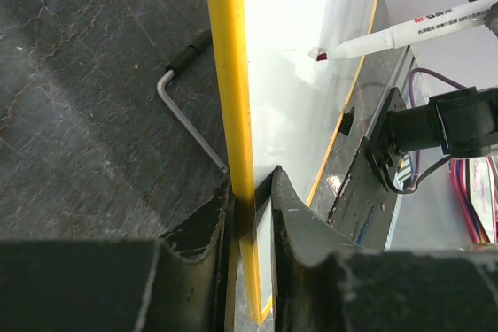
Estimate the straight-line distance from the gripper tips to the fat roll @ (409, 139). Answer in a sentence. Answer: I'd need a view that shows the fat roll, and this one doesn't.
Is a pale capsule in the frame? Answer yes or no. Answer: no
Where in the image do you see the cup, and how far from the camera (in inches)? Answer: I can't spot any cup.
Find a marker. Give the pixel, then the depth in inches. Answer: (404, 34), 5.9 inches
